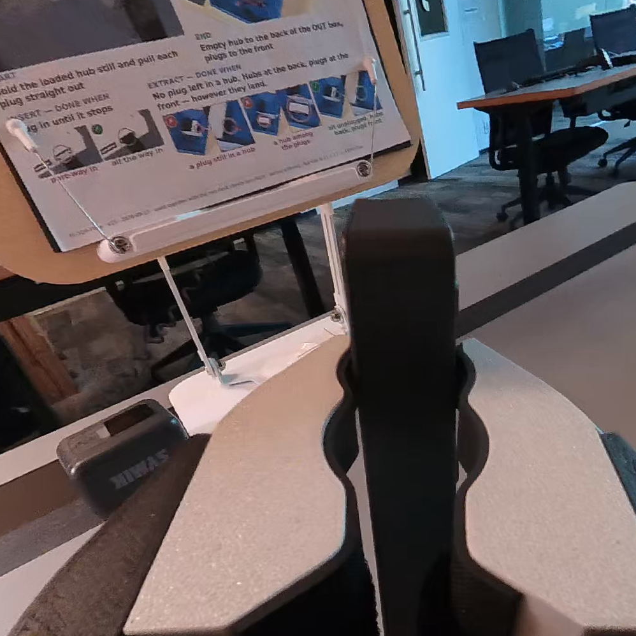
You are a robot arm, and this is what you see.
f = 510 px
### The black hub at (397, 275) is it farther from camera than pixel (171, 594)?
Yes

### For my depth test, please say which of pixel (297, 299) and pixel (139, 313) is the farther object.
Pixel (297, 299)

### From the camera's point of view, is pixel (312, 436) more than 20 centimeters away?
No

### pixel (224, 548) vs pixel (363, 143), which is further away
Pixel (363, 143)

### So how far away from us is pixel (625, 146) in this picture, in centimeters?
359.6 centimeters

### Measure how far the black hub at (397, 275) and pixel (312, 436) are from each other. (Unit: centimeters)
3.5 centimeters

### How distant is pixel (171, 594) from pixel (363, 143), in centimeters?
42.5 centimeters

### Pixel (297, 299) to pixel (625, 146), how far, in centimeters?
268.1 centimeters

